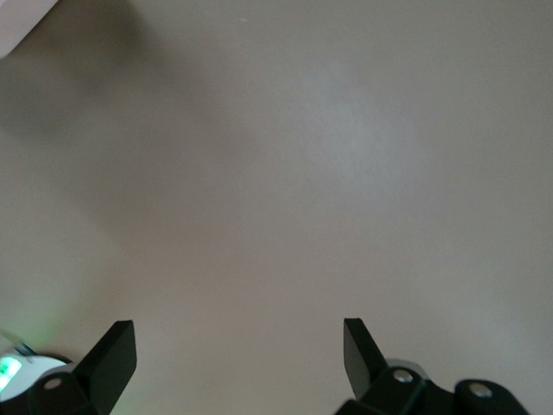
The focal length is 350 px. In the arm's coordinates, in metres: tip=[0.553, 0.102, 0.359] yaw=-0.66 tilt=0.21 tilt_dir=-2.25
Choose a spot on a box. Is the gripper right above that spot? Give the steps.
Box: pixel (9, 5)
Going straight down, the gripper lands at: (253, 159)
Gap right in the image: about -0.230 m
Gap up in the image: about 0.179 m
Image right, in the arm's axes = (cos(yaw), sin(yaw)) = (cos(-0.66), sin(-0.66)) = (0.790, -0.613)
Image up, in the arm's axes = (-sin(yaw), cos(yaw)) = (0.613, 0.790)
Move = gap right * image right + gap up * image up = -0.230 * (0.790, -0.613) + 0.179 * (0.613, 0.790) = (-0.072, 0.282) m
Goal = tip + move = (0.553, 0.102) + (-0.072, 0.282) = (0.481, 0.384) m
Length of the move = sqrt((-0.072)^2 + 0.282^2) = 0.291 m
Lined up (within 0.02 m)? 0.291 >= 0.02, so no
